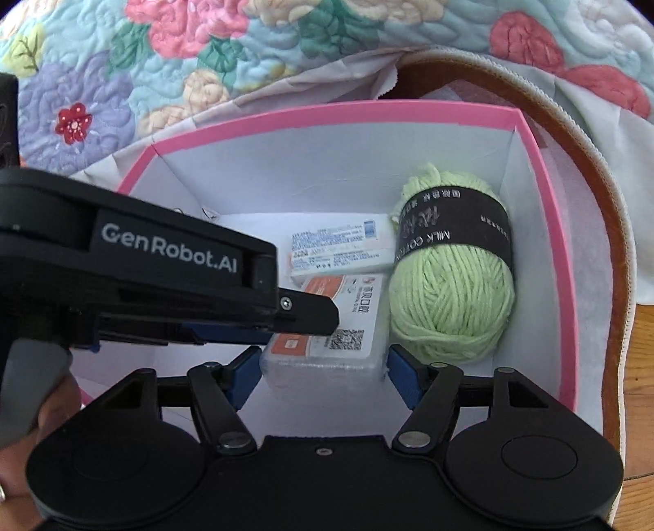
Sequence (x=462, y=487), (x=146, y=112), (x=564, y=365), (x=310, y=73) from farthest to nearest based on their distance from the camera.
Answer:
(x=146, y=112), (x=310, y=73), (x=564, y=365), (x=462, y=487)

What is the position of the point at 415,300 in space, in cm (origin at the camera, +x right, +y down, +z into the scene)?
(4.4, 0.9, 14.4)

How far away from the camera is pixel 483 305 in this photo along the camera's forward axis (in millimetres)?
129

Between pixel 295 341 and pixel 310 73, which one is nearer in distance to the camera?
pixel 295 341

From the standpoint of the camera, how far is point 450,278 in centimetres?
13.2

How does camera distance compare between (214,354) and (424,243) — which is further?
(214,354)

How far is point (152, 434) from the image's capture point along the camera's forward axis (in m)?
0.05

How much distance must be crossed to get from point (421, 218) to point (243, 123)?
5.26 inches

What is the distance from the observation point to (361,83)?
0.643 feet

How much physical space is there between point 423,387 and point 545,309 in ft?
0.21

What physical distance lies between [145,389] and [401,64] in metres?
0.24

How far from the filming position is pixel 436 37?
0.419ft

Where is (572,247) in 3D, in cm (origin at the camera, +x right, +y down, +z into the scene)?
(17.8, -2.5, 16.5)

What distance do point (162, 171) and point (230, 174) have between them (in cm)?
6.7

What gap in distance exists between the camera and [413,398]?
0.10 m

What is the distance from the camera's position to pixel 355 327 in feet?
0.43

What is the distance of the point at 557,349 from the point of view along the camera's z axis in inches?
3.40

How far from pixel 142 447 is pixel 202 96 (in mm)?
267

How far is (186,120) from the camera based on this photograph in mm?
231

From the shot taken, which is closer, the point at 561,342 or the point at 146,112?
the point at 561,342

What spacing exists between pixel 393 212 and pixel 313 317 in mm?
140

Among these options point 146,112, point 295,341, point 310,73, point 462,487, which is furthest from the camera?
point 146,112

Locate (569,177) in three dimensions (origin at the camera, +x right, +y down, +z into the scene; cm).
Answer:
(15.8, -6.8, 14.1)
